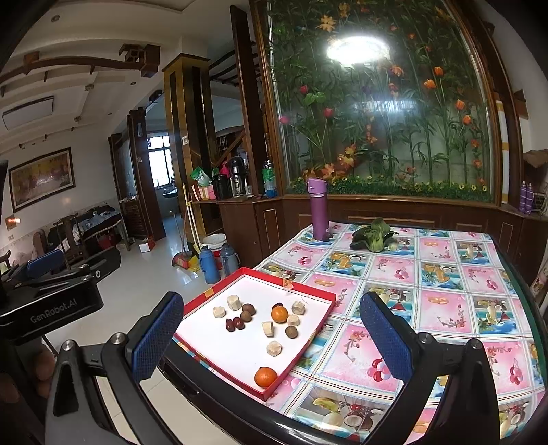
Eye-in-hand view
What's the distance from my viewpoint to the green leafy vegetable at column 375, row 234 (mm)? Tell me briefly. Roughly 576 millimetres.
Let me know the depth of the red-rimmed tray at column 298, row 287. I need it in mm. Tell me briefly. Estimated at 459 millimetres.
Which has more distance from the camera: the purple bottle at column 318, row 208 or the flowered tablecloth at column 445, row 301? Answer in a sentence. It's the purple bottle.
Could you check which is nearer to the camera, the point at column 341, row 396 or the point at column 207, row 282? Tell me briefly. The point at column 341, row 396, I think.
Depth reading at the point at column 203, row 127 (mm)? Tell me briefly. 2097 millimetres.
